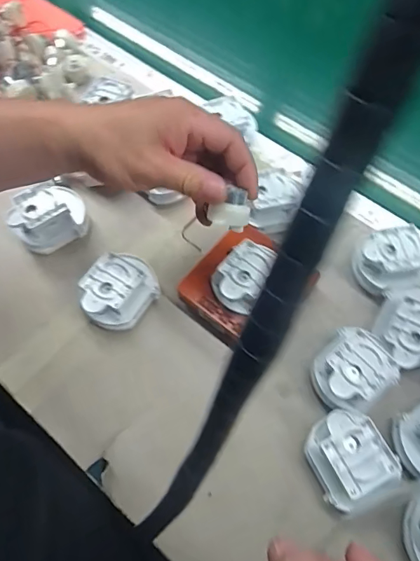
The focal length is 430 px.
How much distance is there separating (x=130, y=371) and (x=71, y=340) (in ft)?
0.211

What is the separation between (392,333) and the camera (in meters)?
0.361

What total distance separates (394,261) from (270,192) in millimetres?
133

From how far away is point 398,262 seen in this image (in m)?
0.385

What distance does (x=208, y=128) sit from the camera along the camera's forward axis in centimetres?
29.2

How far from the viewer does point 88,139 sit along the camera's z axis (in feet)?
0.940

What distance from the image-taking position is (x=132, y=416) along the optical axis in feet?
1.245

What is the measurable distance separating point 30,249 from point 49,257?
21 mm

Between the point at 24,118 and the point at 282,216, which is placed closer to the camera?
the point at 24,118

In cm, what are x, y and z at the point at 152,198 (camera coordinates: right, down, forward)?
(-6.1, -8.8, 45.8)

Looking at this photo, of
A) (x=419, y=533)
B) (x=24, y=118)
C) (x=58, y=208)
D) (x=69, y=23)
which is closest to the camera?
(x=24, y=118)

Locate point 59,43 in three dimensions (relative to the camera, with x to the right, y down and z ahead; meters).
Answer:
(-0.195, -0.308, 0.551)

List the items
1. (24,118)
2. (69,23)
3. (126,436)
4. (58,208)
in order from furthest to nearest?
(69,23), (58,208), (126,436), (24,118)

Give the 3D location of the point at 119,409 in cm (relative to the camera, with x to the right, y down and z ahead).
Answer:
(-7.8, 11.2, 38.3)

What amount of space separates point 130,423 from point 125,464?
0.108ft

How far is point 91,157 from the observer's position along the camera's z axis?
0.291 m

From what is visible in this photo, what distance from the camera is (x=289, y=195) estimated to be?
1.375 ft

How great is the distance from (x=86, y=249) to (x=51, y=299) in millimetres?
61

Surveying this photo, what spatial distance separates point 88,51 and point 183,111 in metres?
0.387

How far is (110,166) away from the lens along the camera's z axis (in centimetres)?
29.4

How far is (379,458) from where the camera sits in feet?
1.044

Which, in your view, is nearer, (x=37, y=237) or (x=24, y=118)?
(x=24, y=118)
